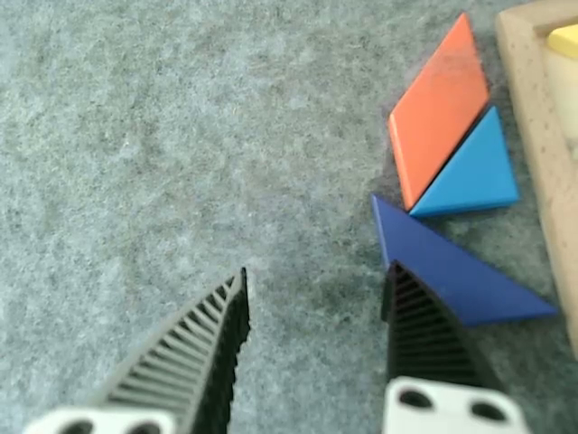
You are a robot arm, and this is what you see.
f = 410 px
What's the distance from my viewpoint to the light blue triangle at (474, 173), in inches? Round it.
Around 5in.
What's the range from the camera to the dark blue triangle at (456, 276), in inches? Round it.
5in.
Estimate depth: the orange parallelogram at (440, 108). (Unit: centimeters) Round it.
Roughly 14cm.
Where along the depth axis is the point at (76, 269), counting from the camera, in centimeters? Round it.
18cm or so.
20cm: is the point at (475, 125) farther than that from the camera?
No.
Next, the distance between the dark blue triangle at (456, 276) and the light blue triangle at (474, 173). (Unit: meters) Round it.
Estimated: 0.04m.
